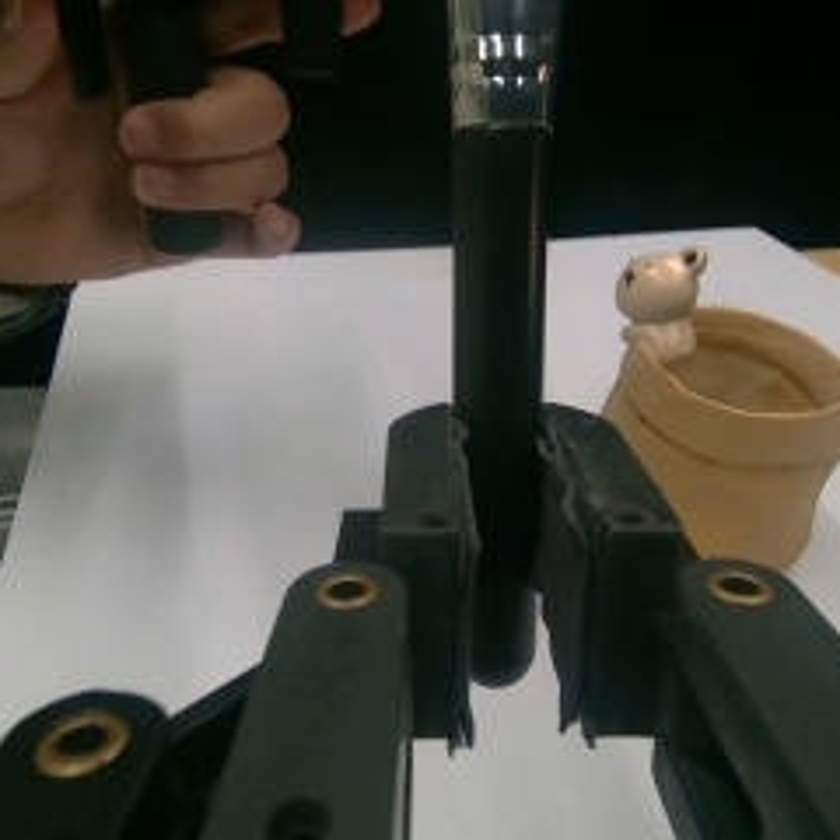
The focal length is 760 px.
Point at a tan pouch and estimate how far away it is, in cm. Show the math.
Location: (733, 421)
Opposite edges: (613, 390), (826, 471)
Size in pixels = √((826 − 613)² + (471 − 390)²) = 228 px
Physical size ≈ 7.1 cm
Depth = focal length × physical size ÷ size in pixels = 760 × 7.1 ÷ 228 = 23.7 cm
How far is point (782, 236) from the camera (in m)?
1.306
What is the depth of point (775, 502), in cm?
23.9
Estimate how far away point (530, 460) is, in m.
0.090
